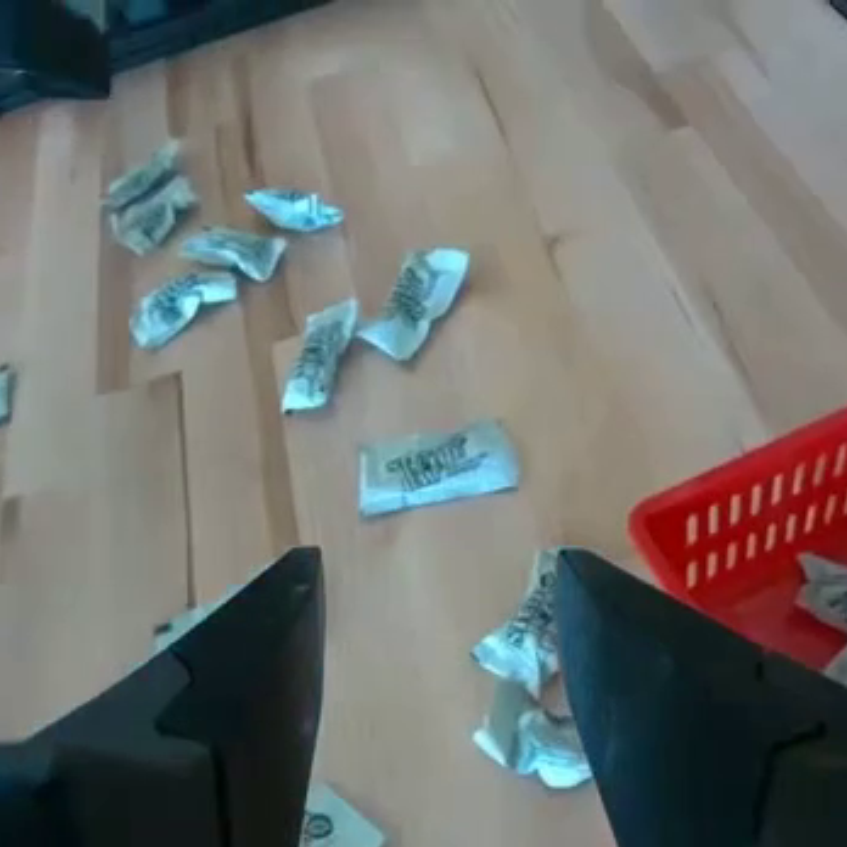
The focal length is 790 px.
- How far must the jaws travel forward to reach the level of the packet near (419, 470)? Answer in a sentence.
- The remaining forward travel before the fingers are even with the packet near (419, 470) is 18.4 centimeters.
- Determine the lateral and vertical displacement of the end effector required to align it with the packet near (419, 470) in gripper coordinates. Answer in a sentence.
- To line the gripper up with the packet near (419, 470) in its own frame, it should move 0.8 centimeters right and 5.7 centimeters down.
